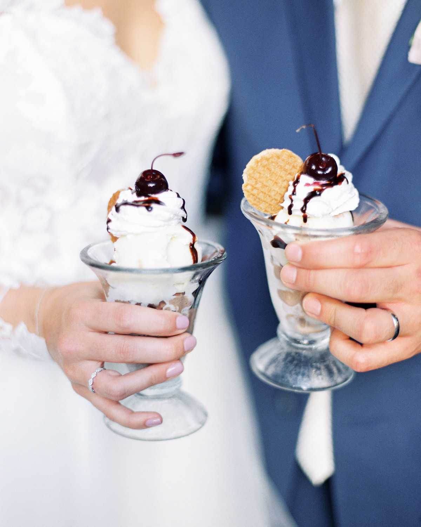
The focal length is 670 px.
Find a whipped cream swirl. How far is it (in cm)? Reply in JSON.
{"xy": [145, 212], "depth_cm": 41.9}
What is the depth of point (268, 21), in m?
0.55
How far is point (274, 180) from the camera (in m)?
0.44
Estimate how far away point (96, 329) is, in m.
0.44
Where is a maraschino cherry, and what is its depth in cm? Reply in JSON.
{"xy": [319, 163], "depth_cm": 42.7}
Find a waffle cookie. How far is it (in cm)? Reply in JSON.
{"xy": [270, 178], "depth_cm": 43.8}
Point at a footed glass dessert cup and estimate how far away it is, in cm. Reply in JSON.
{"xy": [158, 298], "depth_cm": 42.4}
